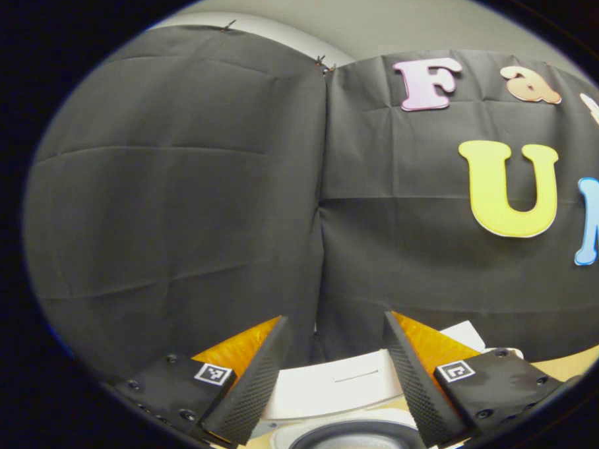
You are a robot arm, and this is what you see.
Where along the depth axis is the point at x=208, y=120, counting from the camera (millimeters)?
Approximately 559 millimeters.

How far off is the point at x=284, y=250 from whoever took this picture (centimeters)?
Approximately 77.3 centimeters.

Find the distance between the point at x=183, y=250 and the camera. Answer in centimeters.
Approximately 54.6 centimeters.

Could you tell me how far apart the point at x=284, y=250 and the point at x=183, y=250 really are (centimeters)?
Approximately 36.7 centimeters.

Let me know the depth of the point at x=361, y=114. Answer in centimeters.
Approximately 77.9 centimeters.

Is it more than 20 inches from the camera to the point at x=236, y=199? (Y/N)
Y.

